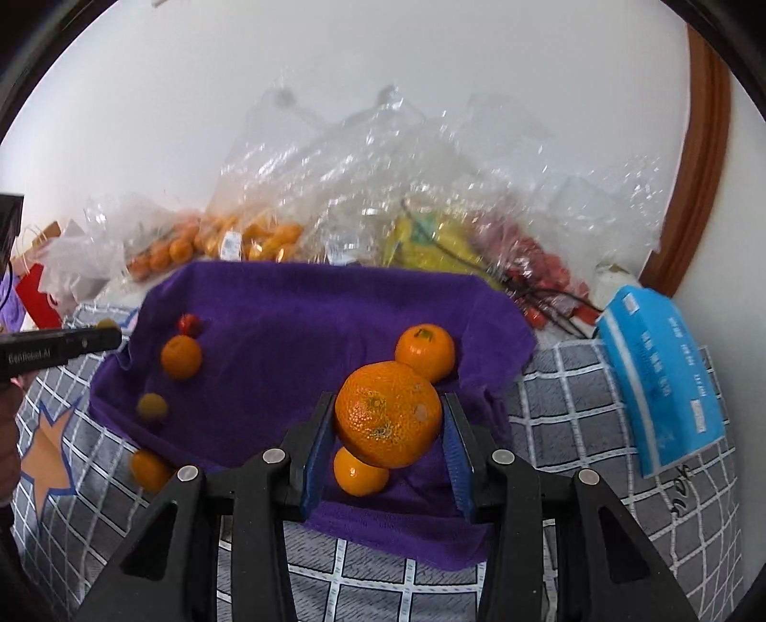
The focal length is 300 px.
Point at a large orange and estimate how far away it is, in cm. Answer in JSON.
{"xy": [387, 415], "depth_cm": 9.8}
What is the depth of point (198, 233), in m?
0.375
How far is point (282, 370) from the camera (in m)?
0.228
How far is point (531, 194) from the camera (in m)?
0.293
